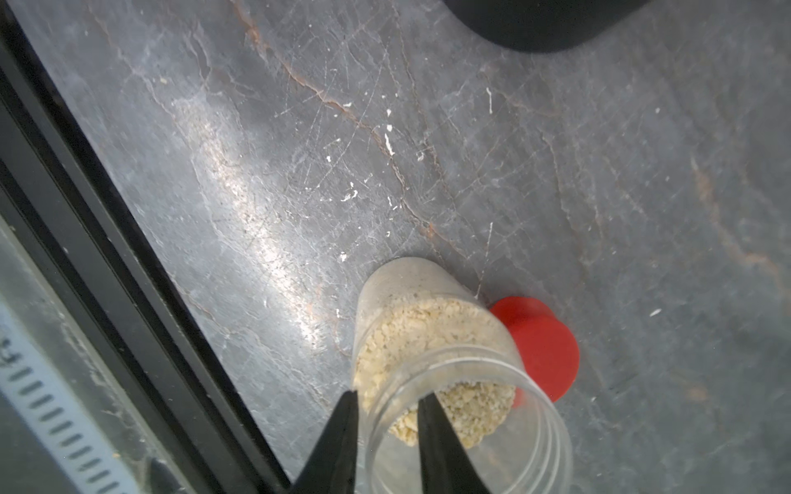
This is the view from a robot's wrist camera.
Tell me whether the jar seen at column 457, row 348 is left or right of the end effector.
Easy: right.
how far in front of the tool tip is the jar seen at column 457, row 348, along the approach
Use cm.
About 1.0 cm along the axis.
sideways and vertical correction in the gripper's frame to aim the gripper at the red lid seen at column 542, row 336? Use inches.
It's 4.1 in to the right and 1.8 in down in the gripper's frame.
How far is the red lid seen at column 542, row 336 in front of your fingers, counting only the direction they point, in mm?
About 80 mm, forward only.
